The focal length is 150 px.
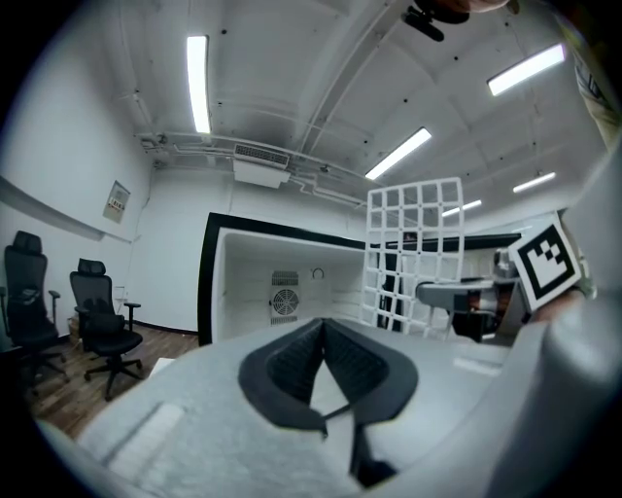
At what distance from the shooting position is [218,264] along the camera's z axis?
20.7 cm

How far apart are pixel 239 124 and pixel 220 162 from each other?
97.2 cm

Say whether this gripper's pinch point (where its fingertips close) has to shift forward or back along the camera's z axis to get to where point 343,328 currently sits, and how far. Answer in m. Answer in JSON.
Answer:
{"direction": "back", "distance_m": 0.019}

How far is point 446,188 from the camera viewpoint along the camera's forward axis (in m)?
3.100

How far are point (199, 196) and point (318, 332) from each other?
3249 millimetres

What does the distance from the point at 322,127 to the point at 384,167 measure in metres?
1.182

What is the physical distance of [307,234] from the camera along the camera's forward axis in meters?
0.298

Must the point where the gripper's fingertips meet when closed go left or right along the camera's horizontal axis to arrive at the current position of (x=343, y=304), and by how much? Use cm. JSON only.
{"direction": "right", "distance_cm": 9.0}

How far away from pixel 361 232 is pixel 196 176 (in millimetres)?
3916

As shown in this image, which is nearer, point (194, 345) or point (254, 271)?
point (254, 271)

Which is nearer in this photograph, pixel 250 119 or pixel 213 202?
pixel 250 119

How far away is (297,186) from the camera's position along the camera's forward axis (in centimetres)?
310.3

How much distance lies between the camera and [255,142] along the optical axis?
70.33 inches

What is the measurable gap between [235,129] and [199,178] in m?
1.182

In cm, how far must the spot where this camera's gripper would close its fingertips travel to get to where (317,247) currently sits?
21.5

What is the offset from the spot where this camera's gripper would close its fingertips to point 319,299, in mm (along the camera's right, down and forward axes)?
(10, 132, 405)

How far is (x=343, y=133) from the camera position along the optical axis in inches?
86.84

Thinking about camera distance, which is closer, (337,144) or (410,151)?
(410,151)

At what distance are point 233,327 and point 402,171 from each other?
4.069 meters

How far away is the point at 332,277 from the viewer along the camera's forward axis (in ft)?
1.749

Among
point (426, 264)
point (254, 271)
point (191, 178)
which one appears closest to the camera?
point (426, 264)

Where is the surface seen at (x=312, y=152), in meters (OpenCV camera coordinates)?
(-0.039, -1.945, 2.656)

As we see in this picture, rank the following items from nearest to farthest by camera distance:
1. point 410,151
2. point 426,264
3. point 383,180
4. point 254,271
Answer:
point 426,264
point 254,271
point 410,151
point 383,180

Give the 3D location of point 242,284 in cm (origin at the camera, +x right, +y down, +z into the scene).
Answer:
(-21.0, 10.6, 39.7)

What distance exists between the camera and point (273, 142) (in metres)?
2.278

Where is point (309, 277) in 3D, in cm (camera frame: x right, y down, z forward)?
(-1.7, 10.5, 51.2)

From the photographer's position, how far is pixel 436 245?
304mm
